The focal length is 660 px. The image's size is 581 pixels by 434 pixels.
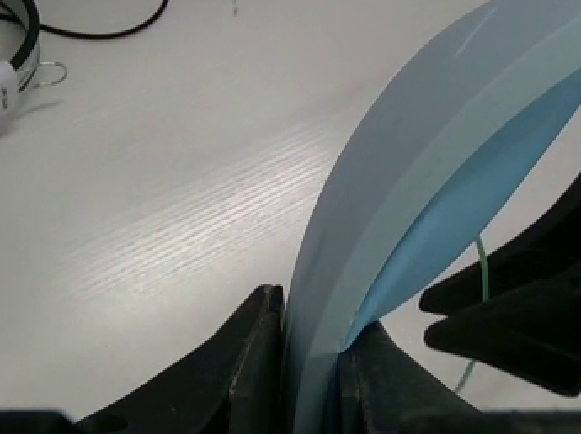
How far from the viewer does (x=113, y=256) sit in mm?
489

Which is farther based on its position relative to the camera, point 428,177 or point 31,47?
point 31,47

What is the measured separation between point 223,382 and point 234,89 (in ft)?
1.606

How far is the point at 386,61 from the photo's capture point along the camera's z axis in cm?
61.0

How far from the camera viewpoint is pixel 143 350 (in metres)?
0.471

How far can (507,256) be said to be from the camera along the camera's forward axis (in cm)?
33.8

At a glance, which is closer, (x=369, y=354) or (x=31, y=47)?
(x=369, y=354)

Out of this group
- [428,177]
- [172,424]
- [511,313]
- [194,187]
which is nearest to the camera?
[172,424]

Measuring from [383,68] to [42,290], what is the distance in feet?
1.139

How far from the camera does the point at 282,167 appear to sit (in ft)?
1.792

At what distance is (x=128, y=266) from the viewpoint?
48.9 cm

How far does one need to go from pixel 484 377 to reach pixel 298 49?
0.324m

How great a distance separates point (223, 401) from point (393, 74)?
1.822 feet

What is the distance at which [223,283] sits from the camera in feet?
1.643

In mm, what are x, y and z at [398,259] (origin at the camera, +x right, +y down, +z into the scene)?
(18, 7, 109)

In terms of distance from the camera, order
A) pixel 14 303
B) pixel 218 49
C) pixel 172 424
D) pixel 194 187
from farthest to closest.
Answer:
pixel 218 49, pixel 194 187, pixel 14 303, pixel 172 424

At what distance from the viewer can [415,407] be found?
0.079 metres

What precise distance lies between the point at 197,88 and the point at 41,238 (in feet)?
0.570

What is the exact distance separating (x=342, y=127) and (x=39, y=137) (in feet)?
0.798

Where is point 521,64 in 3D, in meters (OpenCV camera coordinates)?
(0.033, -0.022, 0.093)

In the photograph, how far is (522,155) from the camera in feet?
0.372

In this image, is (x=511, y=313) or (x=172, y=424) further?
(x=511, y=313)

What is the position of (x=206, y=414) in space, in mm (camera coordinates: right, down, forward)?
(-10, 23, 75)
